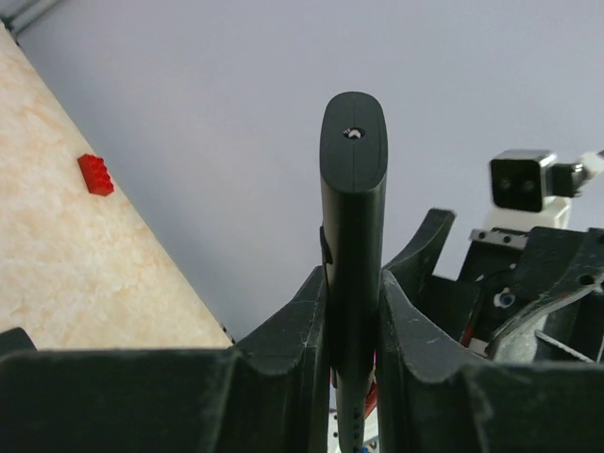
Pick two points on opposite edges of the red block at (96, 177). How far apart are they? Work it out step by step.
Physical span ≈ 6.9 cm
Edge pixels: (87, 154), (104, 196)
Apparent span = √((104 - 87)² + (196 - 154)²) = 45 px
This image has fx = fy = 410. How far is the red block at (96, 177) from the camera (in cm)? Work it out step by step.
Distance from the camera = focal length · physical span / apparent span = 410 · 6.9 / 45 = 62.9 cm
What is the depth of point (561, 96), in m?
0.704
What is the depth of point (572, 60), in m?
0.688
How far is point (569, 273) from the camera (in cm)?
22.8
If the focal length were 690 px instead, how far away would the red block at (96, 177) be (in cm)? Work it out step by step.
Distance from the camera = focal length · physical span / apparent span = 690 · 6.9 / 45 = 105.8 cm
